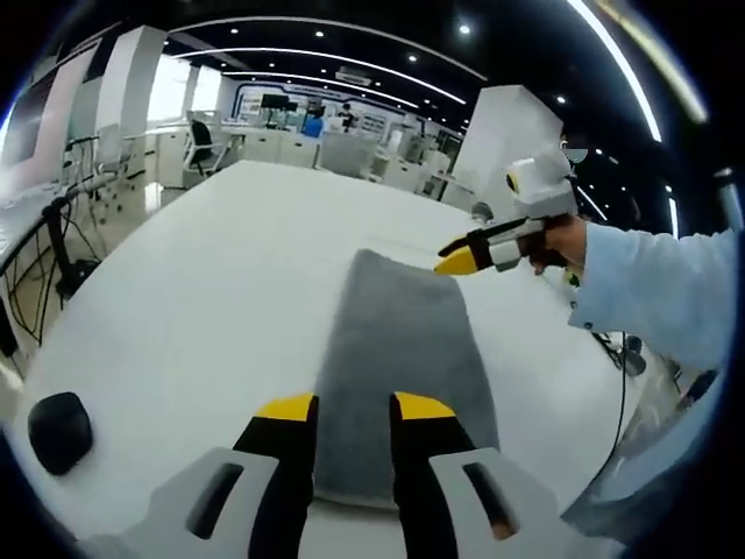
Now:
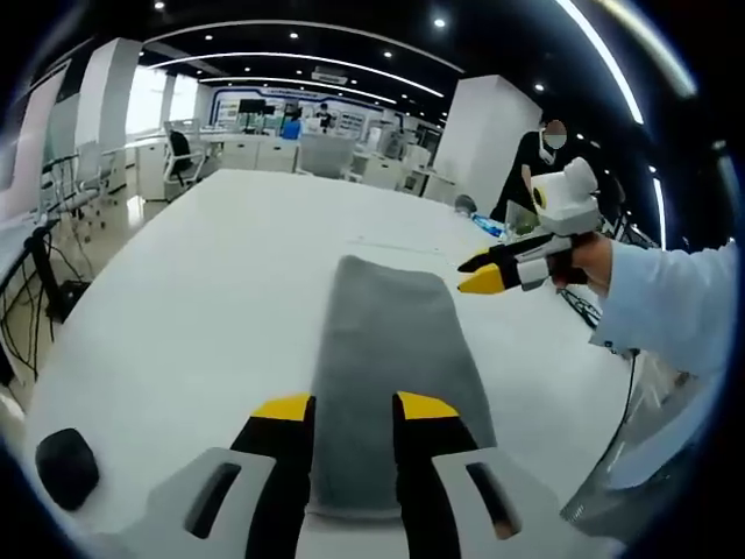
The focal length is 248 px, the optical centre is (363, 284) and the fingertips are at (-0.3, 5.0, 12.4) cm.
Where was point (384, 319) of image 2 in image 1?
[396, 314]
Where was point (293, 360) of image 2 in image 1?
[303, 349]
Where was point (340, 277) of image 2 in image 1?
[355, 270]
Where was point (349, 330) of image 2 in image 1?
[361, 321]
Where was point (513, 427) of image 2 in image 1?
[518, 428]
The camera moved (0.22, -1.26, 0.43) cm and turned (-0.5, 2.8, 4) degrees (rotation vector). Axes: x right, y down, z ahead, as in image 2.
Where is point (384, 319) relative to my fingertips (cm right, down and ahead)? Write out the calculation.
Same point in image 1: (396, 314)
Lens distortion: small
Corrected for the turn = (396, 314) rotated by (0.5, -2.8, -4) degrees = (386, 310)
Parallax in y = 310 - 319 = -9 px, too small to triangulate
Depth ~ 30.7 cm
Right of the camera = (x - centre x) * depth / focal length = (384 - 363) * 30.7 / 248 = 2.6 cm
Down from the camera = (y - centre y) * depth / focal length = (319 - 284) * 30.7 / 248 = 4.3 cm
From the fingertips = (right, down, depth) - fingertips = (2.6, 4.3, 30.7) - (-0.3, 5.0, 12.4) = (2.9, -0.7, 18.3) cm
Would closing now pinch that exact spot? no
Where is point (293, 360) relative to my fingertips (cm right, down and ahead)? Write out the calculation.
Same point in image 1: (303, 349)
Lens distortion: too large to triangulate
Depth ~ 24.2 cm
Right of the camera ~ -7.2 cm
Down from the camera ~ 7.8 cm
From the fingertips = (right, down, depth) - fingertips = (-7.2, 7.8, 24.2) - (-0.3, 5.0, 12.4) = (-6.9, 2.8, 11.8) cm
Would closing now pinch that exact spot? no
